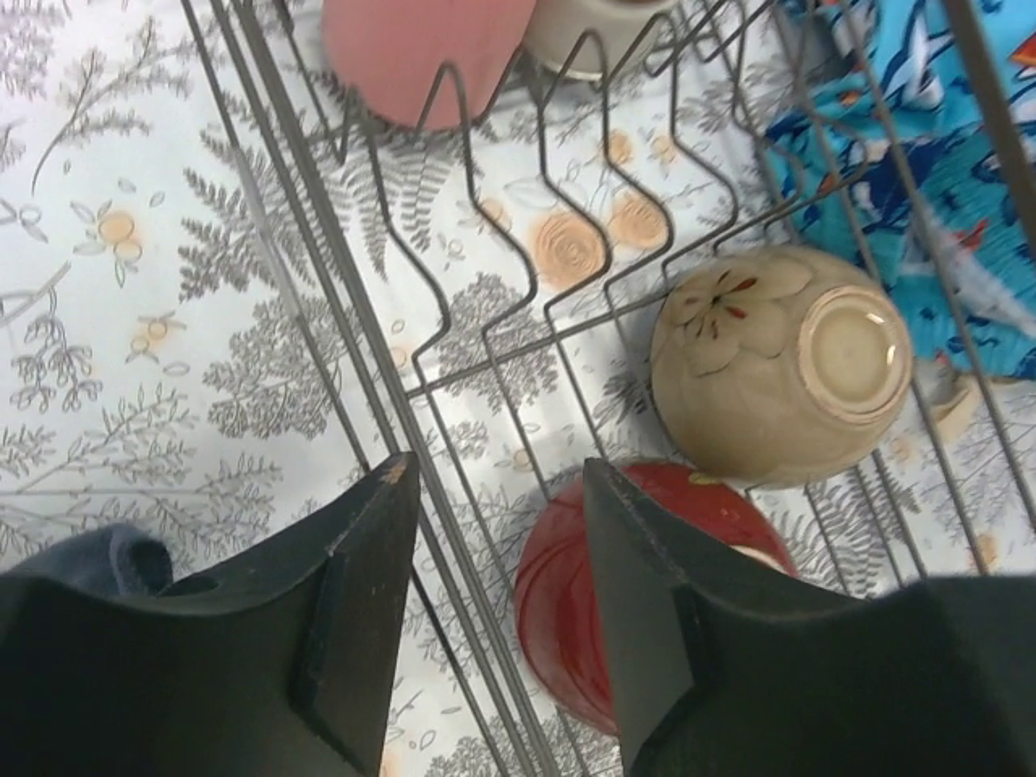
Input: Pushing it away from the image centre, which direction does the navy cloth at (114, 559) go: left or right?
Output: left
Input: Would the test x > width / 2 evaluate to true for the navy cloth at (114, 559)?
Output: no
